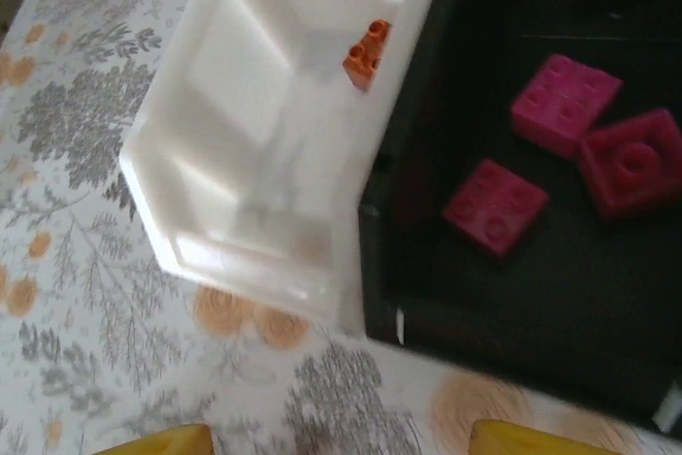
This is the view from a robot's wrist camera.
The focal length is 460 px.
Input: Would the left-right distance between the small orange-brown plastic brick located at (362, 59) and the pink brick located at (567, 93) start shrinking if the small orange-brown plastic brick located at (362, 59) rolled toward the left of the picture?
A: no
B: yes
Output: A
Input: Viewed in portrait after an anticlockwise quarter-turn, does the pink brick located at (567, 93) lie toward the top or bottom?
A: bottom
B: top
Output: B
